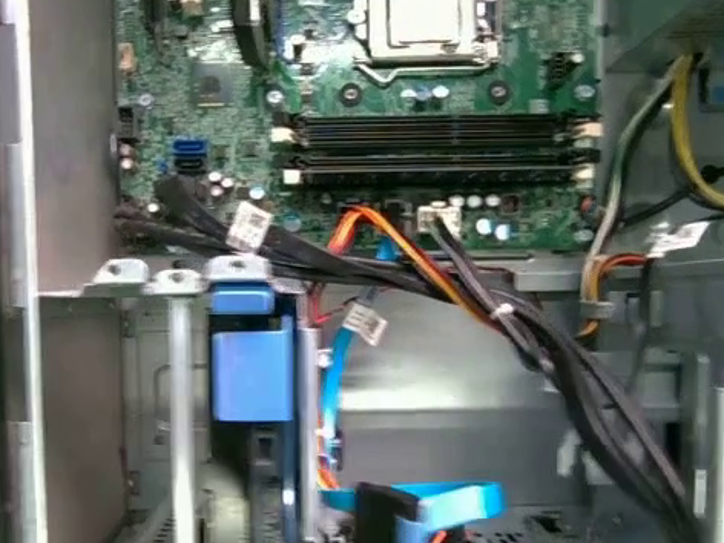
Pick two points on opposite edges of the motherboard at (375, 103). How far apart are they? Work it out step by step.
Actual size ~ 24.3 cm
Edge pixels: (120, 103), (597, 103)
Size in the image = 597 - 120 = 477 px
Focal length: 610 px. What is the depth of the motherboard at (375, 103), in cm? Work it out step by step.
Distance from the camera = focal length * actual size / size in the image = 610 * 24.3 / 477 = 31.1 cm
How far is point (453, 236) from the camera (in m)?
0.27
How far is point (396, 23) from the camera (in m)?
0.30
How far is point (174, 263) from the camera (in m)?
0.32
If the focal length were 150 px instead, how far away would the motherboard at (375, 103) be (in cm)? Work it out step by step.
Distance from the camera = focal length * actual size / size in the image = 150 * 24.3 / 477 = 7.6 cm
